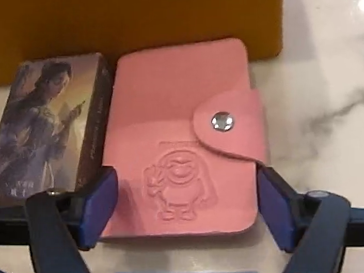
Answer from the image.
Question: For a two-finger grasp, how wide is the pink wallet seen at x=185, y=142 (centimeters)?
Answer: ~7.6 cm

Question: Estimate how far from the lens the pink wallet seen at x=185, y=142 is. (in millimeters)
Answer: ~174 mm

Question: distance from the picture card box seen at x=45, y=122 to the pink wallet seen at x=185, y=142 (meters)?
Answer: ~0.075 m

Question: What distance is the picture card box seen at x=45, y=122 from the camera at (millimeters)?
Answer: ~191 mm

